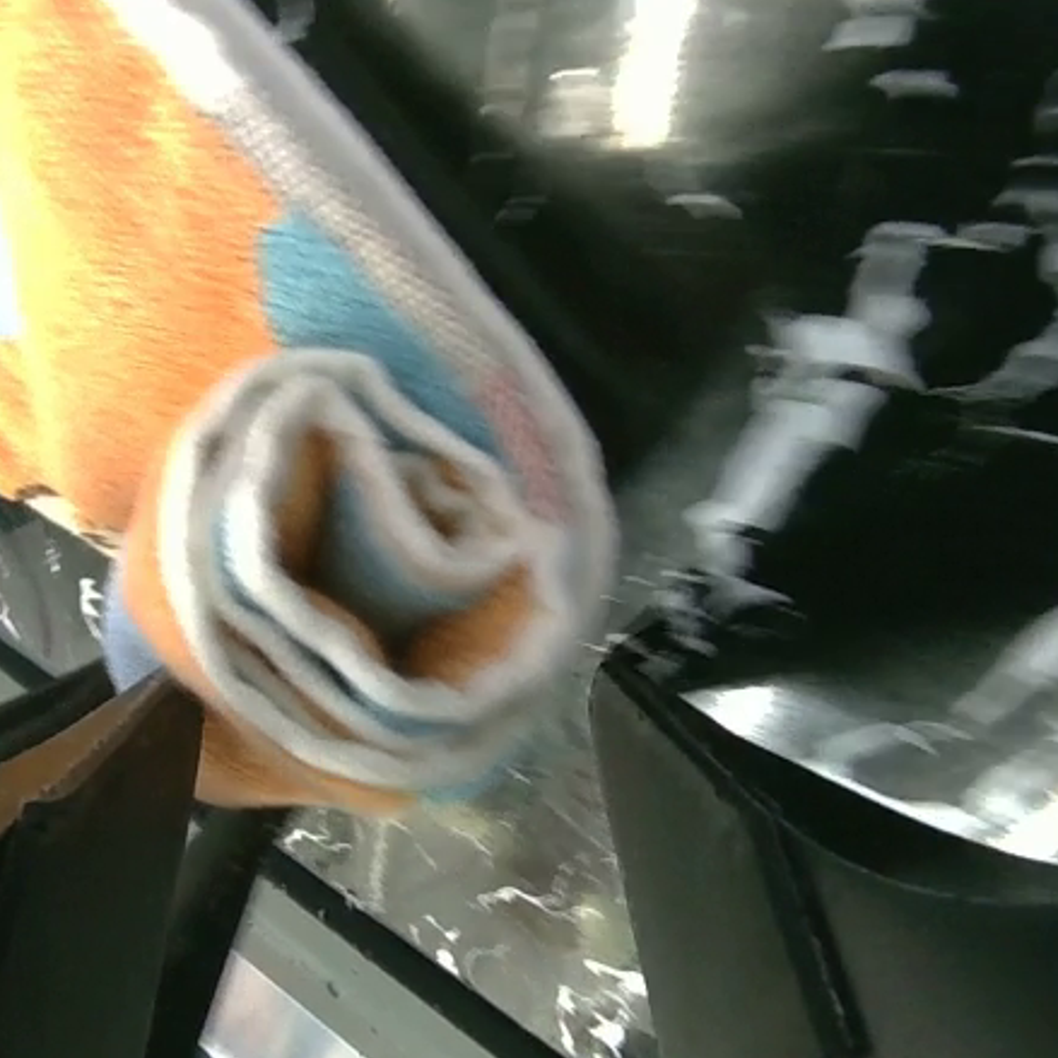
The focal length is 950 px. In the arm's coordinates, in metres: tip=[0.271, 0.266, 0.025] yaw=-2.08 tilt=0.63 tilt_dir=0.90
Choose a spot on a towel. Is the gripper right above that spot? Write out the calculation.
Towel: pixel (160, 292)
Spot straight below the gripper: (464, 604)
Gap right in the picture ≈ -0.039 m
Gap up in the picture ≈ 0.055 m
Picture right, in the arm's axes = (cos(yaw), sin(yaw)) = (cos(-2.08), sin(-2.08)) = (-0.487, -0.873)
Picture up, in the arm's axes = (-sin(yaw), cos(yaw)) = (0.873, -0.487)
Move = gap right * picture right + gap up * picture up = -0.039 * (-0.487, -0.873) + 0.055 * (0.873, -0.487) = (0.067, 0.007) m
New position = tip + move = (0.271, 0.266) + (0.067, 0.007) = (0.338, 0.273) m
Distance to move = sqrt(0.067^2 + 0.007^2) = 0.067 m
Lined up (within 0.02 m)? 0.067 >= 0.02, so no
